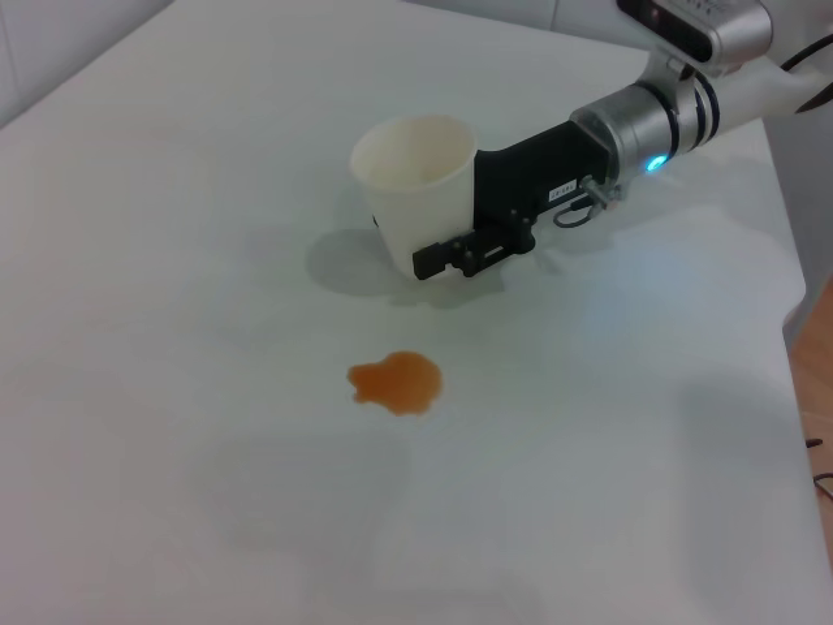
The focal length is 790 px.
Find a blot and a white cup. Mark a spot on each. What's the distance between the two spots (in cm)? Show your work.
Blot: at (404, 383), depth ≈ 44.9 cm
White cup: at (411, 163), depth ≈ 47.9 cm
Gap in the image plane ≈ 13.1 cm
Depth gap = 47.9 - 44.9 = 3.0 cm
Total distance = sqrt(gap in the image plane^2 + depth gap^2) = sqrt(13.1^2 + 3.0^2) = 13.4 cm
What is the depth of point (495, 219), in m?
0.477
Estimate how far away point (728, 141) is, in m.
0.737
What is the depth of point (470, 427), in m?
0.431
